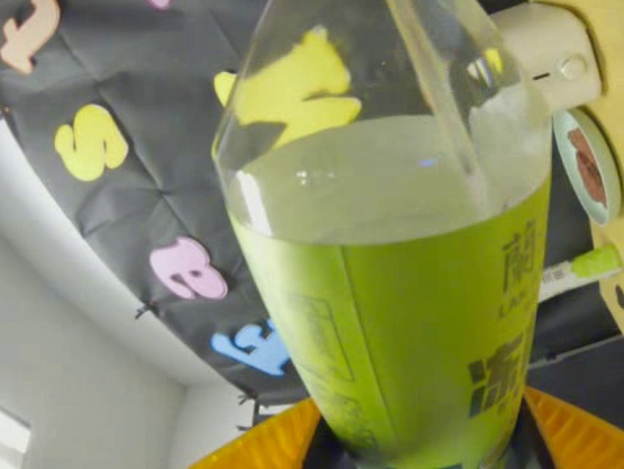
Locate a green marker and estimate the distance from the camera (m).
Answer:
(582, 265), 0.571 m

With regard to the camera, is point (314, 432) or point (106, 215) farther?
point (106, 215)

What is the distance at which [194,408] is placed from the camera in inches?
68.51

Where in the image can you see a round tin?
(588, 167)

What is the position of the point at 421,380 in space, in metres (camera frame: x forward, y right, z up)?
(0.075, 0.020, -0.033)

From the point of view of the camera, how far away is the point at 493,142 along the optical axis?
2.29 inches

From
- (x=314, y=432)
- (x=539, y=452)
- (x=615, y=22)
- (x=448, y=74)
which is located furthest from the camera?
(x=615, y=22)

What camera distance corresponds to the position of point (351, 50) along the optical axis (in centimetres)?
5.8

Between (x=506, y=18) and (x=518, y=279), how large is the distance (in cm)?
48.3

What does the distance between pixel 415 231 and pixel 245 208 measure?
0.029m

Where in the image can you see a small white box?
(556, 56)

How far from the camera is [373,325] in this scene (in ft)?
0.229

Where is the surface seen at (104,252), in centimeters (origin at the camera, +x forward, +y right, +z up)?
(124.4, -68.6, -7.1)

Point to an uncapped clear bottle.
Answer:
[391, 233]

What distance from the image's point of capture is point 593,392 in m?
0.821

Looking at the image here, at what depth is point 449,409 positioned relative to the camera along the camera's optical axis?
8.1cm

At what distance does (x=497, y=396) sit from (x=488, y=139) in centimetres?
6.6

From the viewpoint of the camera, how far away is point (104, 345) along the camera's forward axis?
1620 mm

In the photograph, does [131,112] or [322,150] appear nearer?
[322,150]

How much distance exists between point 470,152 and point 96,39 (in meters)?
1.081

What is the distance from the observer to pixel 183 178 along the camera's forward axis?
0.993 m
